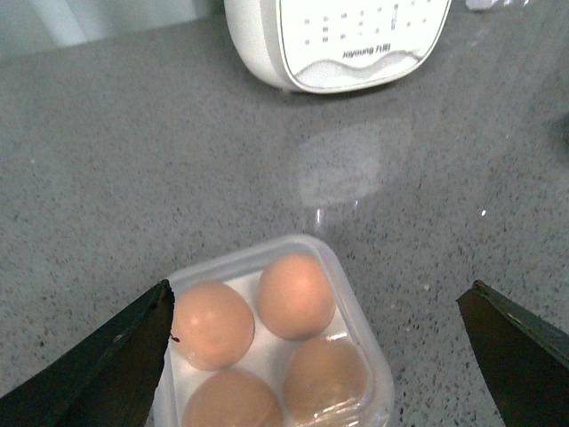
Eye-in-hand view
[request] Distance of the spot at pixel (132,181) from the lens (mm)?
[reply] about 306 millimetres
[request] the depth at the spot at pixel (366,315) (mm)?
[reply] about 220 millimetres
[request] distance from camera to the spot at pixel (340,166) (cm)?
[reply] about 30.4 centimetres
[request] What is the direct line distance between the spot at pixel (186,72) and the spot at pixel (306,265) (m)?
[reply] about 0.337 metres
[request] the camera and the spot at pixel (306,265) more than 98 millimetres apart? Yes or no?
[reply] yes
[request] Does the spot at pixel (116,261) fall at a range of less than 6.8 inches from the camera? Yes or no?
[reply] no
